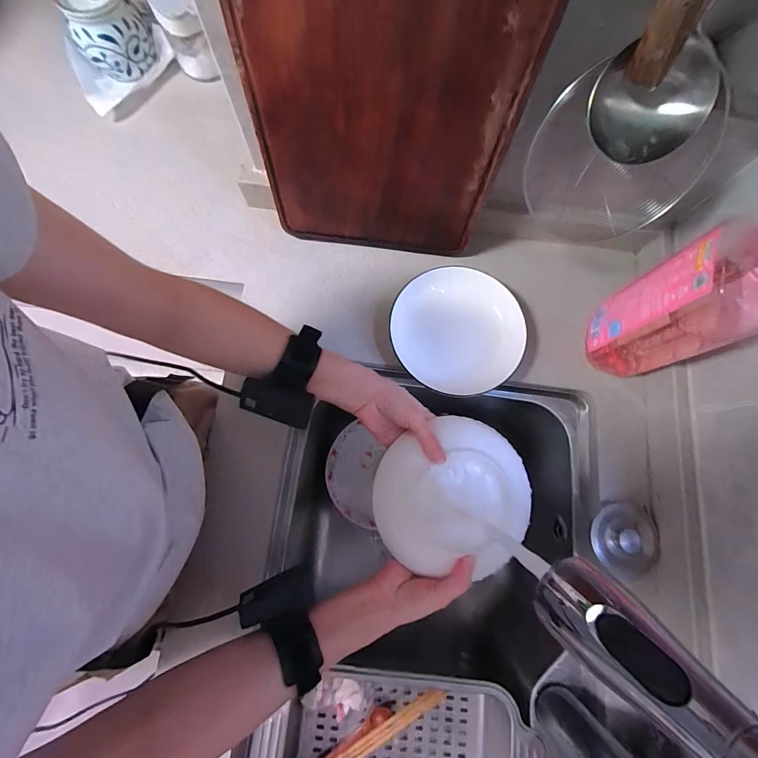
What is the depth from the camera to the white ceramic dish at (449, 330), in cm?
48.0
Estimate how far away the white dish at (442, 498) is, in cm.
38.1
